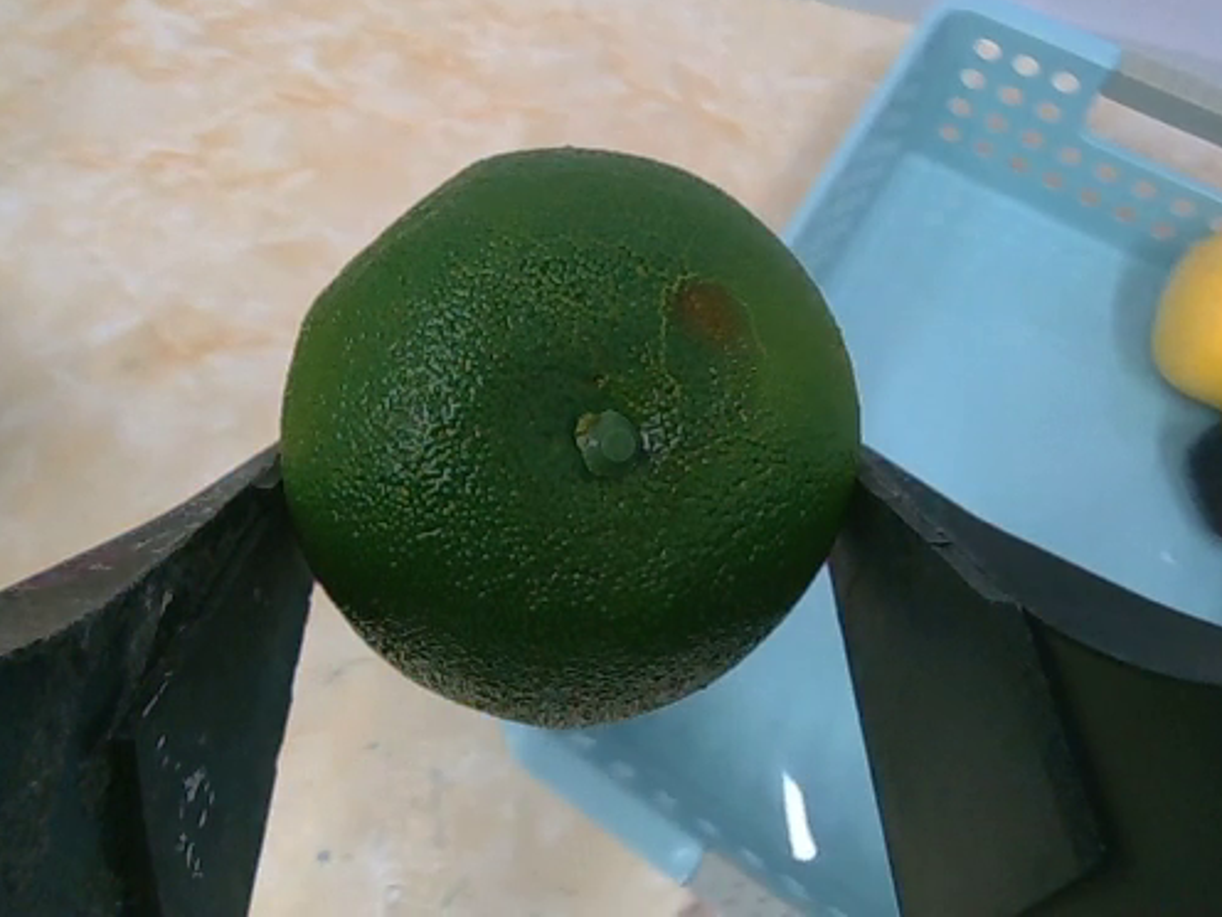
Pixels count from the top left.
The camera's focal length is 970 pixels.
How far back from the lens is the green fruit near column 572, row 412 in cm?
10.7 centimeters

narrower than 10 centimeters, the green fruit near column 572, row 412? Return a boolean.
true

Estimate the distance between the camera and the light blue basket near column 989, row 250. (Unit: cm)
38.9 centimeters

